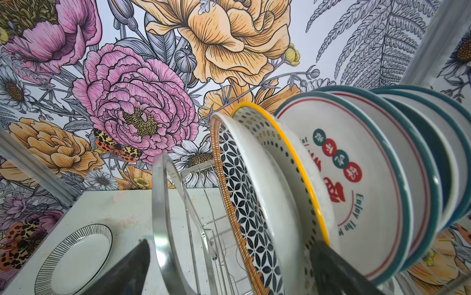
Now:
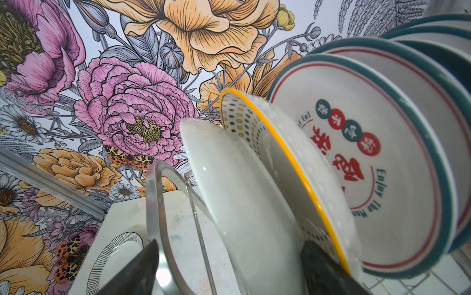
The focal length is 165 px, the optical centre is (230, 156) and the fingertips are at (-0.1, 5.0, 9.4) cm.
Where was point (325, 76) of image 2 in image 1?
[325, 111]
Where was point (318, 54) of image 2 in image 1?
[323, 92]
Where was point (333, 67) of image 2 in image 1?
[335, 105]
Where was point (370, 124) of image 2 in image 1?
[356, 156]
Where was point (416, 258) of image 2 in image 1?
[375, 272]
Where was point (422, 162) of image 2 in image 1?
[392, 193]
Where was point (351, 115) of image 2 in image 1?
[342, 147]
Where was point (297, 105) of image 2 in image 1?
[298, 130]
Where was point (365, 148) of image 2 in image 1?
[349, 175]
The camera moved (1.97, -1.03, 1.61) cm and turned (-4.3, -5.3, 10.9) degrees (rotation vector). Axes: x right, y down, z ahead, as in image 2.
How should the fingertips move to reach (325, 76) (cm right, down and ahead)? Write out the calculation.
Same point in image 1: (325, 111)
Lens distortion: small
With the camera's turn undone = (325, 111) rotated by (4.3, 5.3, -10.9) degrees = (337, 74)
Disparity in x = 337 − 325 = 12 px
Pixels from centre = 337 − 230 = 107 px
Depth = (focal length × move right − pixels from centre × move ahead) / disparity = (165 × 1.97 − 107 × 1.61) / 12 = (325.05 − 172.27) / 12 = 152.78 / 12 = 12.7 cm
Right of the camera ≈ 7.3 cm
Down from the camera ≈ -5.8 cm
From the fingertips = (right, down, depth) − fingertips = (7.3, -5.8, 12.7) − (-0.1, 5.0, 9.4) = (7.4, -10.8, 3.3) cm
Between the fingers? no
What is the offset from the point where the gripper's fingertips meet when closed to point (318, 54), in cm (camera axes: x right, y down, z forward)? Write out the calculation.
Same point in image 1: (323, 92)
Lens distortion: small, but non-square pixels can throw off triangulation
Estimated depth ≈ 12.6 cm
Right of the camera ≈ 6.7 cm
Down from the camera ≈ -7.3 cm
From the fingertips = (right, down, depth) − fingertips = (6.7, -7.3, 12.6) − (-0.1, 5.0, 9.4) = (6.8, -12.3, 3.2) cm
Between the fingers? no
